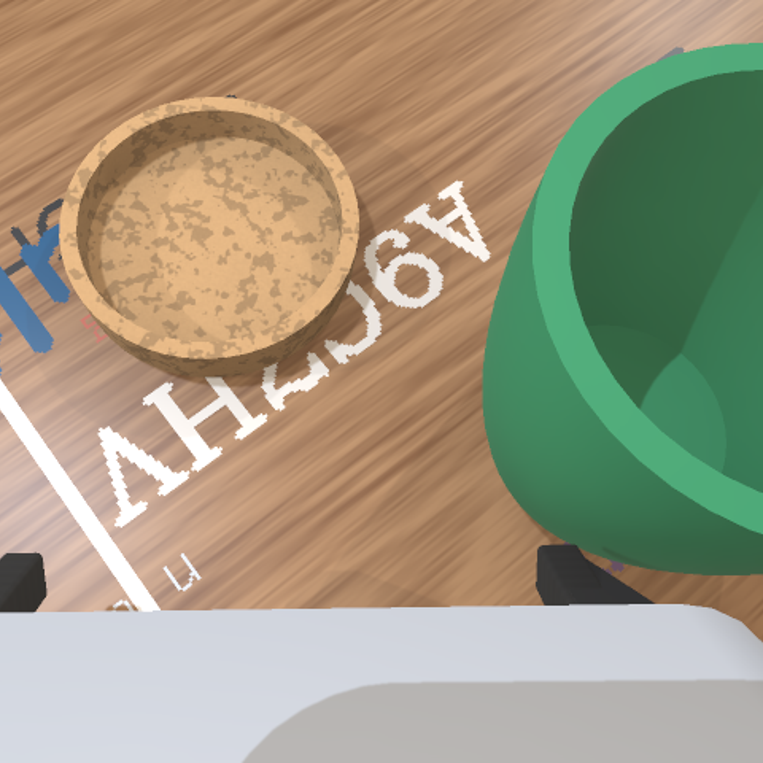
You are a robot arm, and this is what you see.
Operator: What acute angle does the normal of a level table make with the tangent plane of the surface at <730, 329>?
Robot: 12 degrees
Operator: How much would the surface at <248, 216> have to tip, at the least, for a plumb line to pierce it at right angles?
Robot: 0 degrees
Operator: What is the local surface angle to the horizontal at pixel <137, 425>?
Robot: 0 degrees
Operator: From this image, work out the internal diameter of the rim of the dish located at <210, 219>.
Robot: 56 millimetres
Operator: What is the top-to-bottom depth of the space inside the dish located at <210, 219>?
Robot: 9 millimetres
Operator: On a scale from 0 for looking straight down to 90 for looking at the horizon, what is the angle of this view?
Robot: 20 degrees
